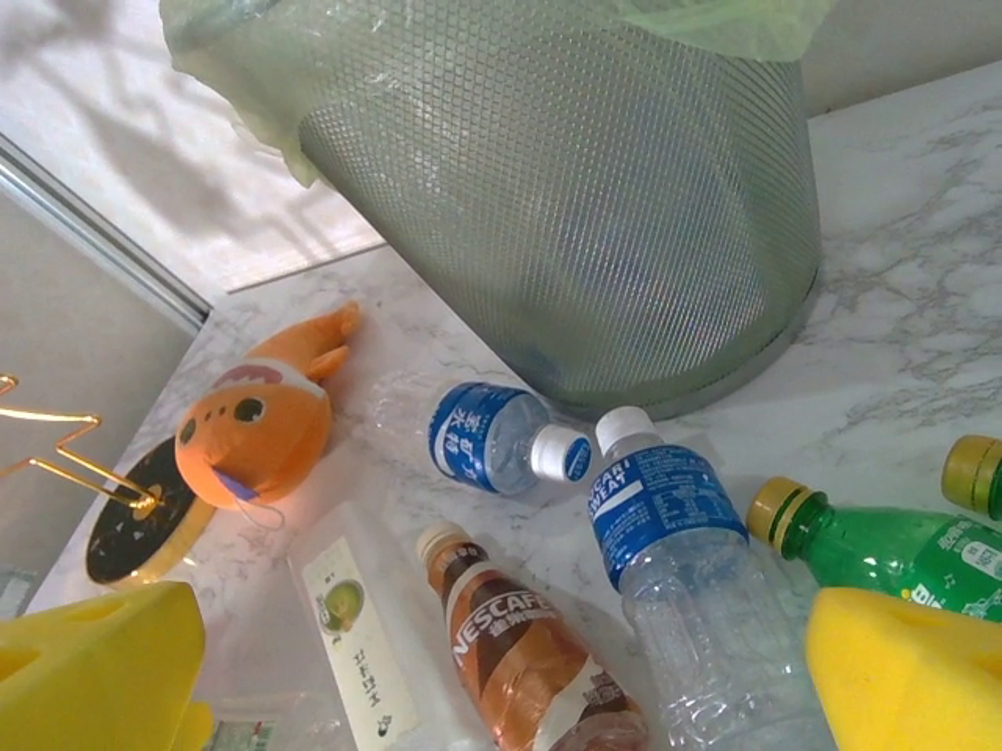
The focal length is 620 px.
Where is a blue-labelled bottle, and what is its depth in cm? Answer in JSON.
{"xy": [705, 614], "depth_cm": 23.1}
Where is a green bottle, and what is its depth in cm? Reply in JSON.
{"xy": [933, 559], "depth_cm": 20.1}
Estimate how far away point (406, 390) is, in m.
0.401
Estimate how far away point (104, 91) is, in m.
0.588
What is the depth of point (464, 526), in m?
0.390
